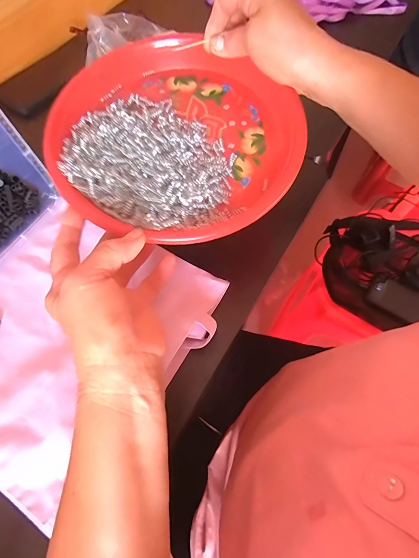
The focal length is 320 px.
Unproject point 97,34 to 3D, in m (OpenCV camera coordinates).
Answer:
(-0.142, -0.309, 0.407)

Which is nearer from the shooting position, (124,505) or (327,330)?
(124,505)

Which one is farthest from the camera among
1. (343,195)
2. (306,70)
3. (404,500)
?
(343,195)

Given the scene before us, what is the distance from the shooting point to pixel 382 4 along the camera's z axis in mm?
591

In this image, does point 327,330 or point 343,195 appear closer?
point 327,330

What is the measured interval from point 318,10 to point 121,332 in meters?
0.666

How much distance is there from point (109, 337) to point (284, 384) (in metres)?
0.224

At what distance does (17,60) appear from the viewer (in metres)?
0.509

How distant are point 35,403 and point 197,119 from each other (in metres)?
0.312

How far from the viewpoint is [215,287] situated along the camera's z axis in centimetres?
33.6

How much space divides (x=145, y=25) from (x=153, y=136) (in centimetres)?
31.3

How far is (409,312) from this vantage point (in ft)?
1.977

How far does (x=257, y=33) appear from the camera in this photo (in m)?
0.269

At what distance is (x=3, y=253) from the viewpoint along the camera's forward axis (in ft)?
1.209

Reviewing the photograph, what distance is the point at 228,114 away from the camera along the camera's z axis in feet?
1.100

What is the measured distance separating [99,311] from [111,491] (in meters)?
0.106

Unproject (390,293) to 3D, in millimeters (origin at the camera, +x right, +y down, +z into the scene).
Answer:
(348, 27, 618)

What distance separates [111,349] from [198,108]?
26.6 centimetres

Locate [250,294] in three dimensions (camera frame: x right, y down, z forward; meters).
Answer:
(0.076, 0.029, 0.594)

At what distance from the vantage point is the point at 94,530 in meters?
0.180

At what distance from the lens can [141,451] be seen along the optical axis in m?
0.201

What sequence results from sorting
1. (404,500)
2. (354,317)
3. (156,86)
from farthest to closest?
(354,317), (156,86), (404,500)

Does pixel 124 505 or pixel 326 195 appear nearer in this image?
pixel 124 505
